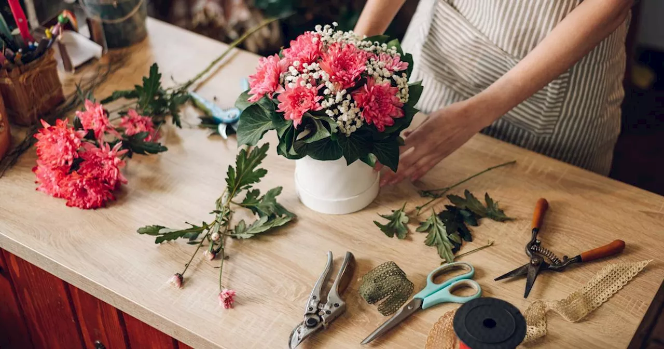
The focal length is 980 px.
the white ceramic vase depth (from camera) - 4.8 feet
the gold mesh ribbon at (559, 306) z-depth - 4.5 feet
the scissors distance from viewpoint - 4.5 feet
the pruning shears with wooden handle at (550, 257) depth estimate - 4.7 feet
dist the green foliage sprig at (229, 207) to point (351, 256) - 0.7 feet
